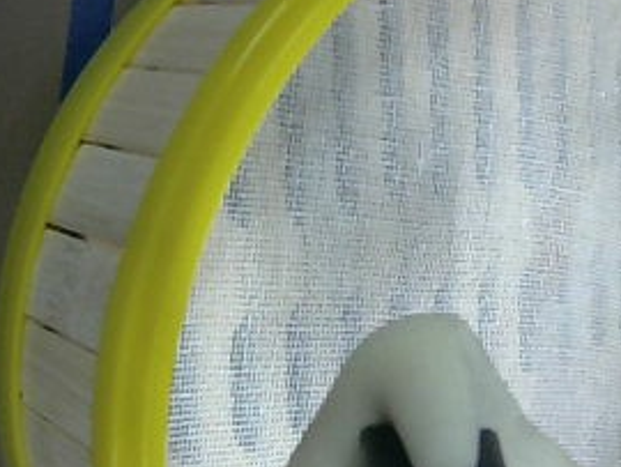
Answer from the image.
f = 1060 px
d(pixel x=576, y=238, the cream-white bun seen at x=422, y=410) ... 149 mm
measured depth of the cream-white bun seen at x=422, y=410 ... 157 mm
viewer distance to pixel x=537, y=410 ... 293 mm
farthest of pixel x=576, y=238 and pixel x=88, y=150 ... pixel x=576, y=238
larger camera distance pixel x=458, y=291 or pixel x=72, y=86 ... pixel x=458, y=291
